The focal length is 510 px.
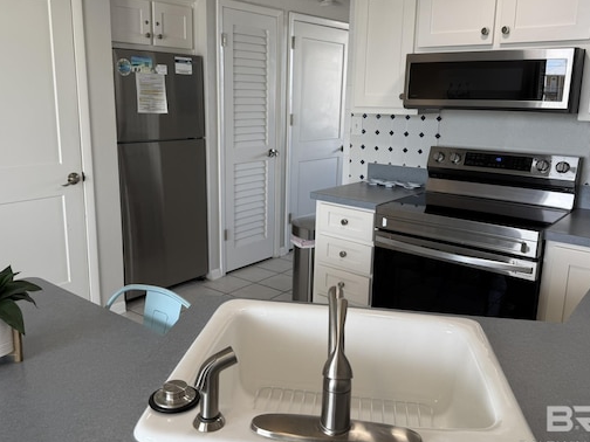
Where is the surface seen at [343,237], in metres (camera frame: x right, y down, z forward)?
(0.27, 0.09, 2.87)

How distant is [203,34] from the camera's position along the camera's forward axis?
363 centimetres

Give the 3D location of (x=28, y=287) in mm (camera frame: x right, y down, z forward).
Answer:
(-602, 149, 1159)

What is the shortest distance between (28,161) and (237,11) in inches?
73.6

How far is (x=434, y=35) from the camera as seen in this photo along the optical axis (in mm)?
2716

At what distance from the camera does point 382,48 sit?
2.92 m

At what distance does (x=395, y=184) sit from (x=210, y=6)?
5.98ft

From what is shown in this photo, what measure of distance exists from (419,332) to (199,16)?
3116 mm

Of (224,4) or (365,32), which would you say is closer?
(365,32)

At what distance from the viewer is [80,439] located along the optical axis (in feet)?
2.82

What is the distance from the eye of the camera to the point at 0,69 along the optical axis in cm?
265

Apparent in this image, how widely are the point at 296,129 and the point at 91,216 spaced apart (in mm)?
2018

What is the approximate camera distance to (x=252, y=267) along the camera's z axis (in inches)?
172

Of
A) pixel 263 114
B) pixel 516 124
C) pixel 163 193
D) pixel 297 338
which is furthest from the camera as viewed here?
pixel 263 114

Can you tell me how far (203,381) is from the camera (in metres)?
0.83

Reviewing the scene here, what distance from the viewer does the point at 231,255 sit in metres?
4.16

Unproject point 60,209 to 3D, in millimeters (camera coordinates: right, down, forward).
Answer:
(-1389, -66, 3021)

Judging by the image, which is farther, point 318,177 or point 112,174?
point 318,177

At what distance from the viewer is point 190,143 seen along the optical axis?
364cm

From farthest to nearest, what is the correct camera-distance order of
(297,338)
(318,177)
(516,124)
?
(318,177), (516,124), (297,338)

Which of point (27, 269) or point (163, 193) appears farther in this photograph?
point (163, 193)

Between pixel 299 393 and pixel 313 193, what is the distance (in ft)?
6.07

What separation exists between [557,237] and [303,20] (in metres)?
2.97
